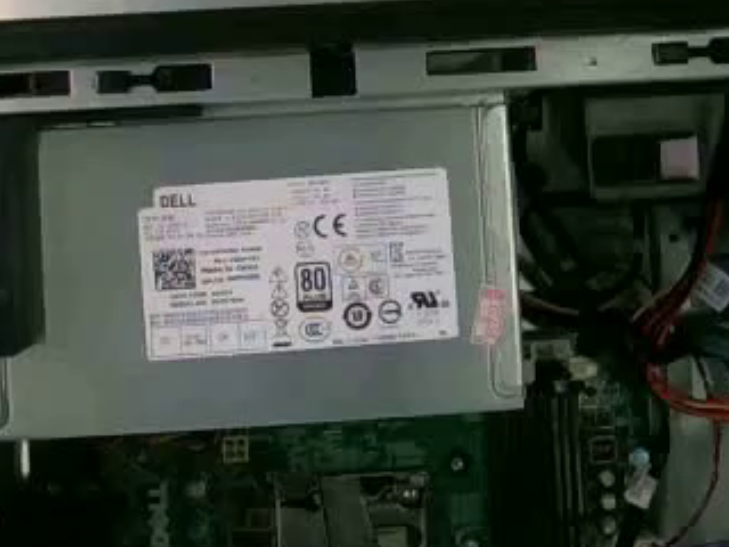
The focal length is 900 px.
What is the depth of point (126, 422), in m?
0.221
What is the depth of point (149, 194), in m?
0.222
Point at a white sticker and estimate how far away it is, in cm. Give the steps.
Location: (338, 258)
Edge pixels: (143, 275), (452, 252)
Span in pixels = sqrt((452 - 143)^2 + (275 - 252)^2) = 310 px
True span: about 7.6 cm
Depth = focal length * true span / span in pixels = 900 * 7.6 / 310 = 22.1 cm
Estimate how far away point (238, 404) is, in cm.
22.2
